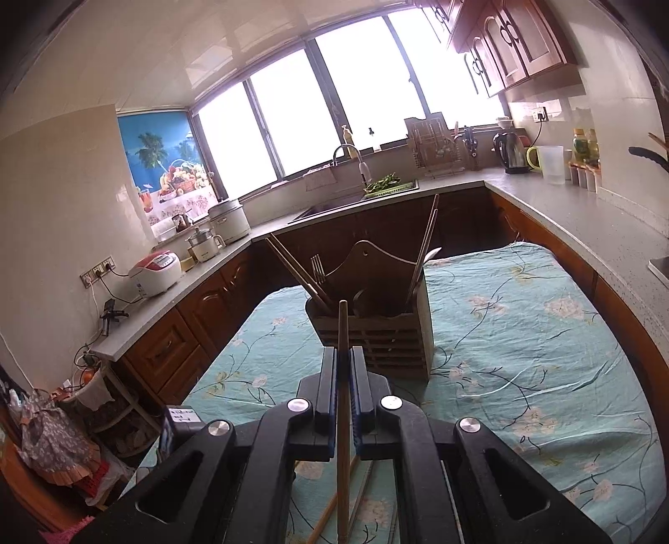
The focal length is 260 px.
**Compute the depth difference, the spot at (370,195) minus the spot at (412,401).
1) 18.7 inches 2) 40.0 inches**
2

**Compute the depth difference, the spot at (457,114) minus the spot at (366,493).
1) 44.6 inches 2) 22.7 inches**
1

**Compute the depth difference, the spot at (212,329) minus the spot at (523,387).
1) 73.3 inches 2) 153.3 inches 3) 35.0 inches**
3

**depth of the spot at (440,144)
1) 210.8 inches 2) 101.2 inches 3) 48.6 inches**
3

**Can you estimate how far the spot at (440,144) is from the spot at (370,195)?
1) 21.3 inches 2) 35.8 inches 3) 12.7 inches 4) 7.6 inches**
1

